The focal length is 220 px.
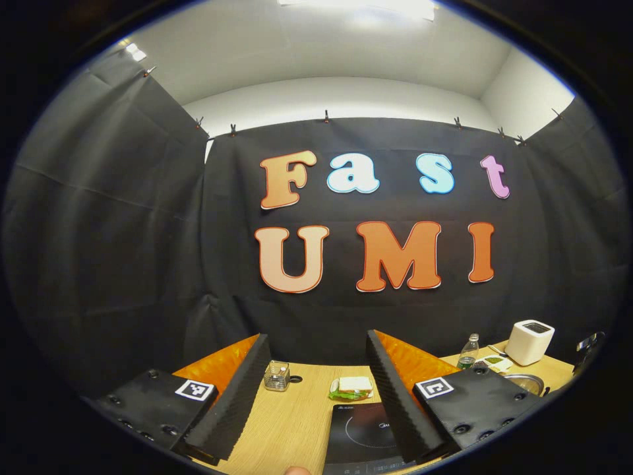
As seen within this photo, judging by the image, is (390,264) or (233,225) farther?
(233,225)

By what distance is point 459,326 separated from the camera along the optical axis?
0.678 m

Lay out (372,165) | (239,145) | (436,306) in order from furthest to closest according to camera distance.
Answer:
1. (239,145)
2. (372,165)
3. (436,306)

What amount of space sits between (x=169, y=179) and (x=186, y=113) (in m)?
0.555

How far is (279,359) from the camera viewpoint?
81.1 cm

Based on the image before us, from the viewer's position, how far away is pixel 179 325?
615mm

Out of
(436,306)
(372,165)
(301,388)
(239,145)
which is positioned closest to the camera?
(301,388)

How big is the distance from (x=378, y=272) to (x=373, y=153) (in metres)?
0.624

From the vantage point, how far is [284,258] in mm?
875

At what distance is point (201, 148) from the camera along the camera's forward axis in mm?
1007

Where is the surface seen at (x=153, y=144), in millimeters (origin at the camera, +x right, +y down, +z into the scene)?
(-674, -443, 594)

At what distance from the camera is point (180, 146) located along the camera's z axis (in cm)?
80.1

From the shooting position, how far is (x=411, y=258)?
774mm

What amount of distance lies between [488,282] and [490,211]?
0.369 meters

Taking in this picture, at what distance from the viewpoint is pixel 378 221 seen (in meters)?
0.828

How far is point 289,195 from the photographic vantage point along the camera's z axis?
927mm

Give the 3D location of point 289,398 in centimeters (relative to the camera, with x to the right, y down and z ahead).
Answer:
(-8.2, 59.3, 48.7)

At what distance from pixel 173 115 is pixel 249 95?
1822 mm

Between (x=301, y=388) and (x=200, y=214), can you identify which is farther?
(x=200, y=214)

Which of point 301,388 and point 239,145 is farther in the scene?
point 239,145

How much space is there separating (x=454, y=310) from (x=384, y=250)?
1.445 ft

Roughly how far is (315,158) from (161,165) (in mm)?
715

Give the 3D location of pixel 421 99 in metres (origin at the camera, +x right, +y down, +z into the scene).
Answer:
(1.124, -1.661, 1.555)
